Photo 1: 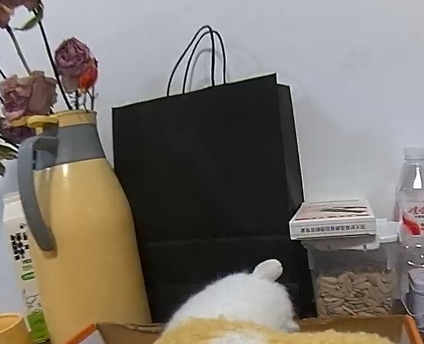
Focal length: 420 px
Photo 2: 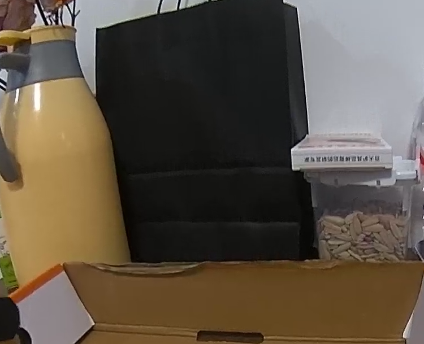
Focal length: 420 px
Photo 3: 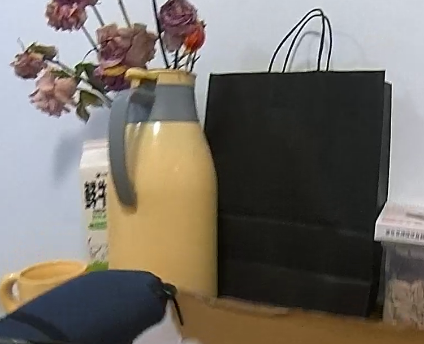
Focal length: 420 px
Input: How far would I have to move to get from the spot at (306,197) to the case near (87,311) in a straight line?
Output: Going straight from the spot at (306,197) to the case near (87,311) covers 391 mm.
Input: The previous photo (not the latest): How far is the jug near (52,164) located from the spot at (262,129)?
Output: The jug near (52,164) and the spot at (262,129) are 217 mm apart.
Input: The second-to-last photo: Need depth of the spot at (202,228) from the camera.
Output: The picture puts the spot at (202,228) at a depth of 493 mm.
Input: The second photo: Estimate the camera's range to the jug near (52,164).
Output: The depth of the jug near (52,164) is 394 mm.
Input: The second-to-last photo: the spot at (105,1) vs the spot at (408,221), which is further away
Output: As for the spot at (105,1) and the spot at (408,221), the farther away is the spot at (105,1).
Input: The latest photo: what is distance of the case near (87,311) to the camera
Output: The depth of the case near (87,311) is 176 mm.
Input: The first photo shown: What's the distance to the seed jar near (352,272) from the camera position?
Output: The picture puts the seed jar near (352,272) at a depth of 469 mm.
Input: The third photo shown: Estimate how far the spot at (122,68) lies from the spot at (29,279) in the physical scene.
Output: Straight-line distance, the spot at (29,279) to the spot at (122,68): 294 mm.
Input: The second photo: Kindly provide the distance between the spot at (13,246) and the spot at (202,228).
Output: The vector from the spot at (13,246) to the spot at (202,228) has a length of 219 mm.
